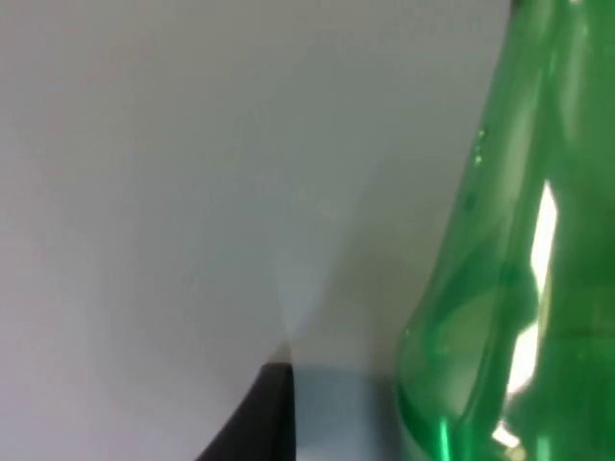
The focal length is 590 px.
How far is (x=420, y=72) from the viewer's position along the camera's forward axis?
0.103 meters

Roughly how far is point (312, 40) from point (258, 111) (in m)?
0.015

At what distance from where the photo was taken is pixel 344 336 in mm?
115

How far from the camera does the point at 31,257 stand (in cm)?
11.0

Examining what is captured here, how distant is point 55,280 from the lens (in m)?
0.112

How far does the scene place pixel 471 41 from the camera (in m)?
0.102

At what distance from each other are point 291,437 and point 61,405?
0.159 feet

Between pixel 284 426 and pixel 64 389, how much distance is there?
5.0cm

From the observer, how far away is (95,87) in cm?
10.3

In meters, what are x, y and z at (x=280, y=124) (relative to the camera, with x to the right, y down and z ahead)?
(-0.006, -0.021, 0.105)

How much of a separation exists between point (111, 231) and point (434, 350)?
0.064 meters

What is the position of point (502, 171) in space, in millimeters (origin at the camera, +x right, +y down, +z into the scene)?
(34, -12, 104)

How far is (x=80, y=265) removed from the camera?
0.111m

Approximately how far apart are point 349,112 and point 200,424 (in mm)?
68

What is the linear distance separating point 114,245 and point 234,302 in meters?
0.025

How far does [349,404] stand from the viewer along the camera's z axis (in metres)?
0.119

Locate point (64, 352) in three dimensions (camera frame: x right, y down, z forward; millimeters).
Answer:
(-48, 22, 115)

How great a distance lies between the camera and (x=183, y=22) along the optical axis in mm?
101
